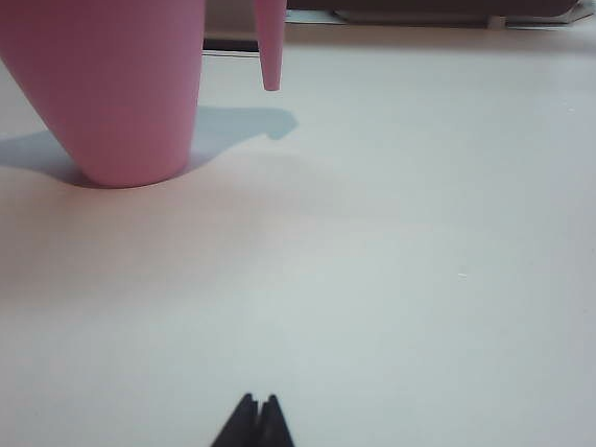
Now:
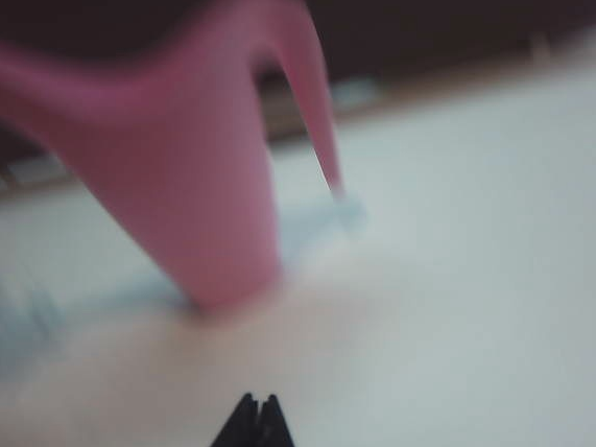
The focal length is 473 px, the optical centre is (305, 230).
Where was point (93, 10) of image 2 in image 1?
out of view
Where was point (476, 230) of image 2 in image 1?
[402, 168]
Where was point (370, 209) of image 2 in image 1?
[301, 125]
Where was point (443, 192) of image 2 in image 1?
[378, 127]
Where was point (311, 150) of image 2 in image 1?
[251, 55]
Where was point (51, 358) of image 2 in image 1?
out of view
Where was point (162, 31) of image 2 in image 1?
out of view
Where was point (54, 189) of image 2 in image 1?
out of view
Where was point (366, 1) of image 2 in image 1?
out of view
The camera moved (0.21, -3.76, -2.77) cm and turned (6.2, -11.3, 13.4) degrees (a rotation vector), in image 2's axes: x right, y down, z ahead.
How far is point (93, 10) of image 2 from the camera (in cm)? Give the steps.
Match in image 1: out of view, so can't triangulate
Estimated depth: about 72.7 cm
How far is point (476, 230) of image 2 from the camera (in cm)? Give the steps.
Match in image 1: (402, 168)
Lens distortion: small
With the camera's turn undone = (402, 168) rotated by (-6.2, 11.3, -13.4) degrees = (490, 184)
Shift in y = 184 - 230 = -46 px
Pixels from centre = 184 - 230 = -46 px
Depth = (focal length * move down - pixels from centre * move ahead) / shift = (473 * (-3.76) - (-46) * (-2.77)) / (-46) = (-1778.48 - 127.42) / (-46) = -1905.9 / (-46) = 41.4 cm
